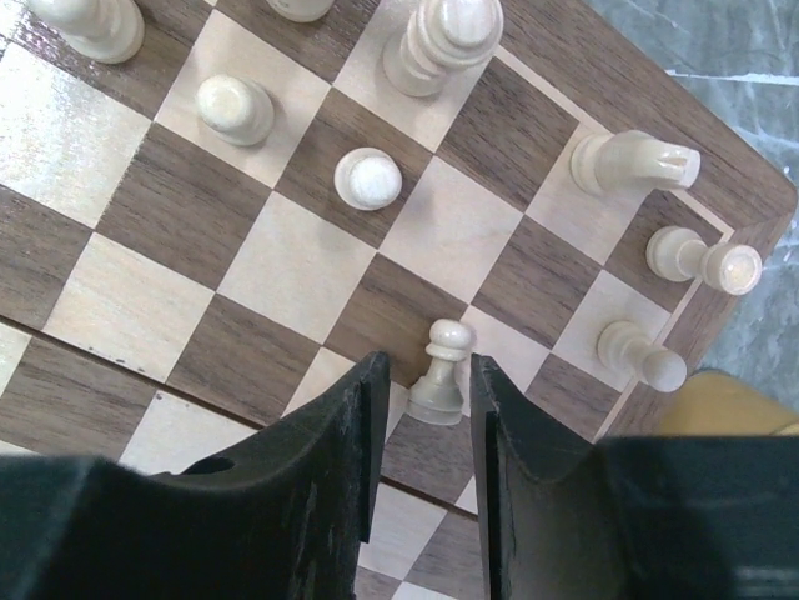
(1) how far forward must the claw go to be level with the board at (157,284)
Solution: 7 millimetres
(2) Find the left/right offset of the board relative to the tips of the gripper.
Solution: 67 millimetres to the left
